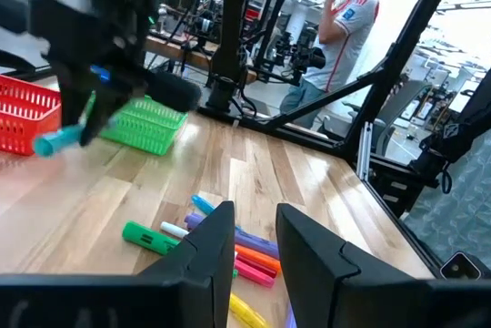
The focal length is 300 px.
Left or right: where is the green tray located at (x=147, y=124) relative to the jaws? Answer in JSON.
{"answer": "left"}
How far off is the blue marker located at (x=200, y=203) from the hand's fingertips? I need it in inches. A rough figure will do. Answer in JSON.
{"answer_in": 11}
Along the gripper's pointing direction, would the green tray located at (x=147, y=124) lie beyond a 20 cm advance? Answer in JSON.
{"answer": true}
